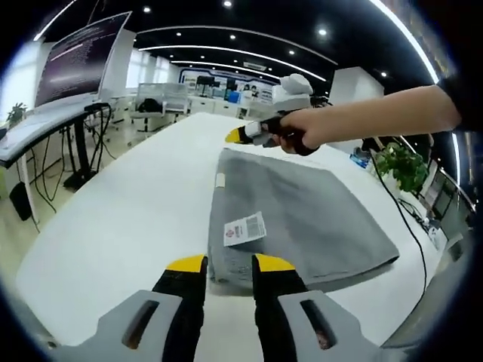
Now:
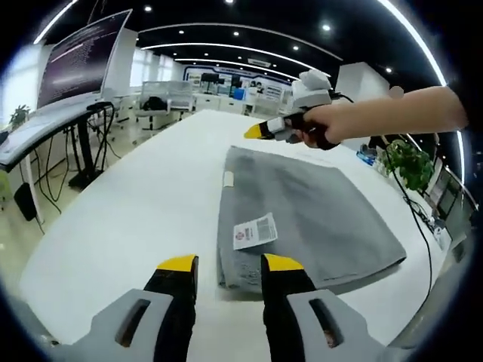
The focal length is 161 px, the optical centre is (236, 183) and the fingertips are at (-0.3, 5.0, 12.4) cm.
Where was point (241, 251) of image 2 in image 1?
[231, 248]
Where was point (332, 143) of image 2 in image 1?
[310, 148]
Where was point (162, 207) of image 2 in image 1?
[156, 207]
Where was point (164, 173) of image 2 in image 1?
[158, 174]
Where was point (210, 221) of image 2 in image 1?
[202, 219]
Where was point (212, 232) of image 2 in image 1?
[203, 230]
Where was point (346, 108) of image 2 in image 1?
[326, 112]
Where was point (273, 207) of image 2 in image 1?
[263, 206]
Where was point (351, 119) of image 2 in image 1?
[331, 123]
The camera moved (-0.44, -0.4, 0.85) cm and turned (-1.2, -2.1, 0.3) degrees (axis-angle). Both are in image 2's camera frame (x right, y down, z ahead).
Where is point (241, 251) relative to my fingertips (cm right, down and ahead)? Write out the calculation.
Match in image 1: (231, 248)
Lens distortion: small
With the camera's turn undone = (231, 248) rotated by (1.2, 2.1, -0.3) degrees = (237, 244)
Shift in y = 244 − 251 = -7 px, too small to triangulate
Depth by eye ≈ 15.9 cm
Right of the camera ≈ 0.4 cm
Down from the camera ≈ 7.2 cm
From the fingertips = (right, down, depth) − fingertips = (0.4, 7.2, 15.9) − (-0.3, 5.0, 12.4) = (0.7, 2.2, 3.5) cm
Is that point where the fingertips would close? no
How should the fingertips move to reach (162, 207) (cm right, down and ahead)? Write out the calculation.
Match in image 1: (156, 207)
Lens distortion: small
With the camera's turn undone = (156, 207) rotated by (1.2, 2.1, -0.3) degrees = (164, 204)
Shift in y = 204 − 207 = -3 px, too small to triangulate
Depth by eye ≈ 19.2 cm
Right of the camera ≈ -9.7 cm
Down from the camera ≈ 3.2 cm
From the fingertips = (right, down, depth) − fingertips = (-9.7, 3.2, 19.2) − (-0.3, 5.0, 12.4) = (-9.4, -1.8, 6.8) cm
Is that point where the fingertips would close? no
